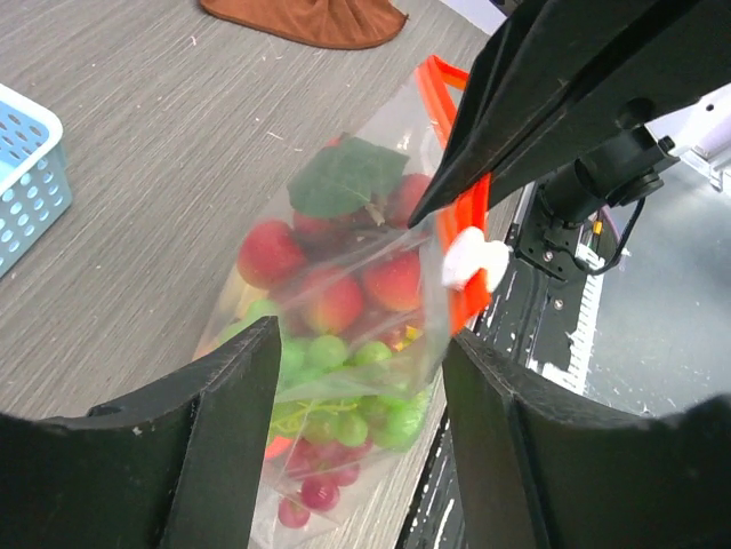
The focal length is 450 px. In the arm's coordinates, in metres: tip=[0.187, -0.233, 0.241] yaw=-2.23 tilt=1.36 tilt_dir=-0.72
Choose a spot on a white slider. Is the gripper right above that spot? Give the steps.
White slider: at (471, 254)
Going straight down, the gripper lands at: (271, 425)
Gap right in the picture ~ 0.008 m
Gap up in the picture ~ -0.001 m
Picture right, in the arm's axes = (cos(yaw), sin(yaw)) = (cos(-2.23), sin(-2.23)) = (-0.612, -0.790)
Picture up, in the arm's axes = (-sin(yaw), cos(yaw)) = (0.790, -0.612)
Move = gap right * picture right + gap up * picture up = 0.008 * (-0.612, -0.790) + (-0.001) * (0.790, -0.612) = (-0.006, -0.006) m
Target = tip + move = (0.187, -0.233) + (-0.006, -0.006) = (0.181, -0.239) m
Length of the move = sqrt((-0.006)**2 + (-0.006)**2) = 0.008 m
Lined up (within 0.02 m)? 0.008 < 0.02, so yes
